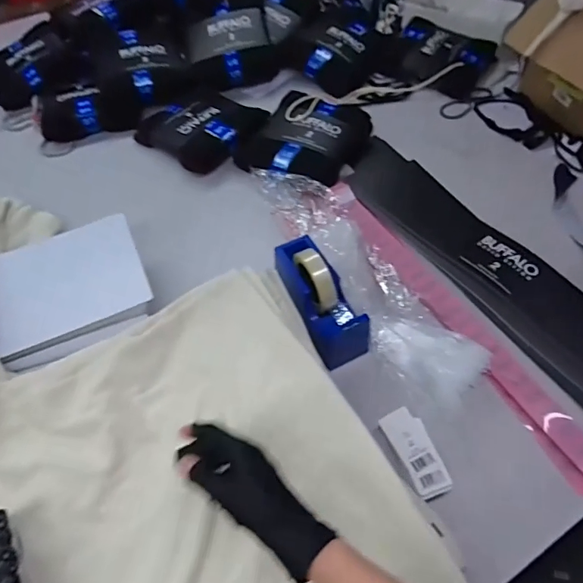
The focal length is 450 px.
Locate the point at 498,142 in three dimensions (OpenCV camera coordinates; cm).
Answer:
(48.4, -34.8, 105.2)

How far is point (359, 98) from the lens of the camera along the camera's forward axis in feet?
3.868

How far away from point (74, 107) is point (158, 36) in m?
0.341

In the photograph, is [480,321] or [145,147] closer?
[480,321]

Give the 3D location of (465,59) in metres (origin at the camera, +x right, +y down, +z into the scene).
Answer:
(0.465, -0.622, 1.206)

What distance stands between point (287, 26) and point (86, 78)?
58.3cm

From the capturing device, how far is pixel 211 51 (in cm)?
121.7

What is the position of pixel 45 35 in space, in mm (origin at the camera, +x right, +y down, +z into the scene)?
(-725, -754, 1325)

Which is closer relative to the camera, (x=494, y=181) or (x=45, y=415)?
(x=45, y=415)

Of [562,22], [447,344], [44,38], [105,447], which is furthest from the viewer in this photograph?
[44,38]

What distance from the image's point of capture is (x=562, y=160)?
102.7cm

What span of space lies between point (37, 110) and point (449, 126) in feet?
3.583

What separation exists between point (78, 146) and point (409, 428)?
103.8 centimetres

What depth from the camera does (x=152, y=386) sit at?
583mm

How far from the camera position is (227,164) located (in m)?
1.040

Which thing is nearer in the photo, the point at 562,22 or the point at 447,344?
the point at 447,344

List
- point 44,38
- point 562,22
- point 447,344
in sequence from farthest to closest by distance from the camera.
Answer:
point 44,38 > point 562,22 > point 447,344

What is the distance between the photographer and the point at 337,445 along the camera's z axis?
0.508 m

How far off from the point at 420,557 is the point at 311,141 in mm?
825

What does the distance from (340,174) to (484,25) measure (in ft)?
2.725

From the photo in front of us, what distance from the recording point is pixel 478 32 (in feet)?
4.578

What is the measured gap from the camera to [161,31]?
1280 millimetres

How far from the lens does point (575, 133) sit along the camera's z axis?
106.8 cm
